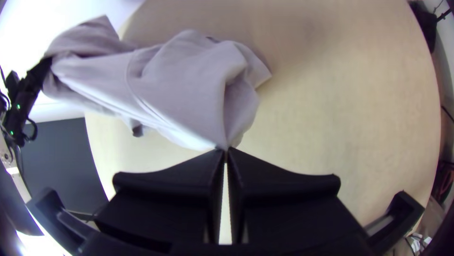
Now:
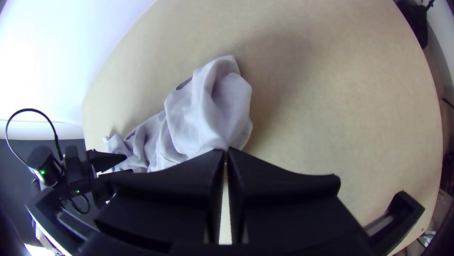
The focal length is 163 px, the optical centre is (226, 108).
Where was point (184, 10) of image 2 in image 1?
out of view
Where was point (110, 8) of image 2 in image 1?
out of view
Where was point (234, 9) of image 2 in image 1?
out of view
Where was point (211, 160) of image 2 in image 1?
on the gripper
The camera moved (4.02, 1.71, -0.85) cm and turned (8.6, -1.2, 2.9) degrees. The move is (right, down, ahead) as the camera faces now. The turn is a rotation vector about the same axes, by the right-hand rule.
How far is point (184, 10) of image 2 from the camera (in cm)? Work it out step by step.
Match in image 1: out of view, so can't triangulate
Depth ≈ 29.2 cm
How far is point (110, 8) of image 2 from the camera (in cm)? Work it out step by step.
Match in image 1: out of view, so can't triangulate
Depth ≈ 31.1 cm
